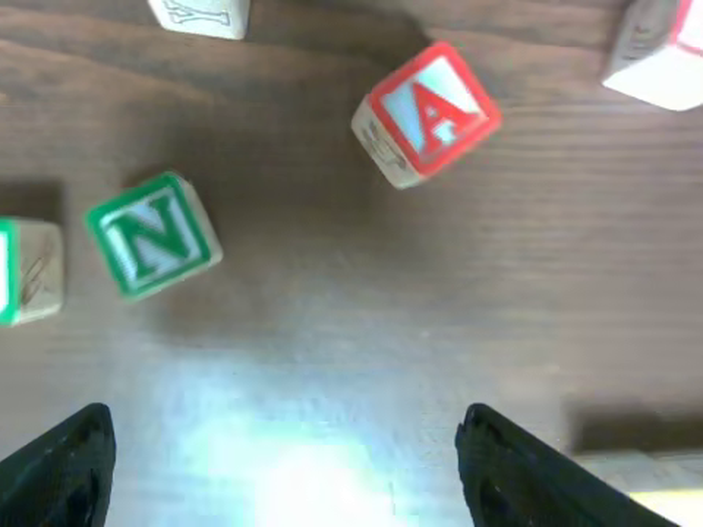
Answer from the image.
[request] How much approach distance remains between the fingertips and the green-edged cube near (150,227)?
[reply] 5.7 centimeters in the pointing direction.
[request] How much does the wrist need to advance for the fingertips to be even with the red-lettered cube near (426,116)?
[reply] It's 7.1 centimeters.
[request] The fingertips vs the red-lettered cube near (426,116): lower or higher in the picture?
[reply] In the picture, the fingertips appear lower than the red-lettered cube near (426,116).
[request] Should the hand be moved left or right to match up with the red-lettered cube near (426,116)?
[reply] Confirmed: right.
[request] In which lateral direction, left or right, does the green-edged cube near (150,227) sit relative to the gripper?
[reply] Left, I think.
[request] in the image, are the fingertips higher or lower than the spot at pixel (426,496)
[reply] In the image, the fingertips appear higher than the spot at pixel (426,496).
